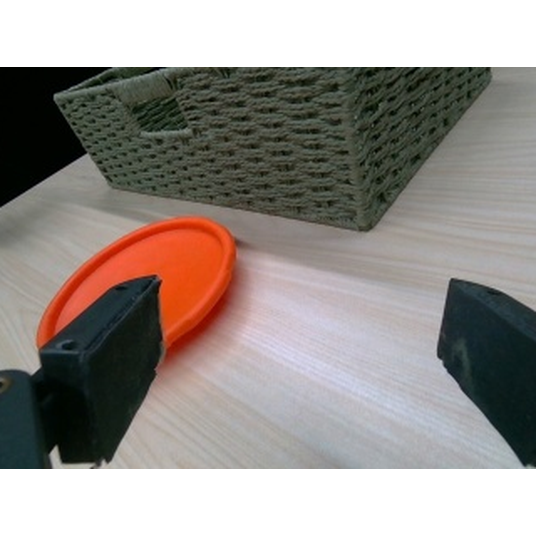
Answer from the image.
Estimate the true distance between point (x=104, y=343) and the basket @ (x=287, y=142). 204 mm.
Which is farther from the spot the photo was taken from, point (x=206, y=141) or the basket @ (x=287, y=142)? Point (x=206, y=141).
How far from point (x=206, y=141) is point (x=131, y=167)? 154 mm.
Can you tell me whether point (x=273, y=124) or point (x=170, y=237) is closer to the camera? Point (x=273, y=124).
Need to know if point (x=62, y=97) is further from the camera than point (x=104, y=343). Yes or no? Yes.
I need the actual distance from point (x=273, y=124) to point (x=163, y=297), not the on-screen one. 140 mm.
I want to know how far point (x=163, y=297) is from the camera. 258 mm.
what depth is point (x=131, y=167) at 407 mm.
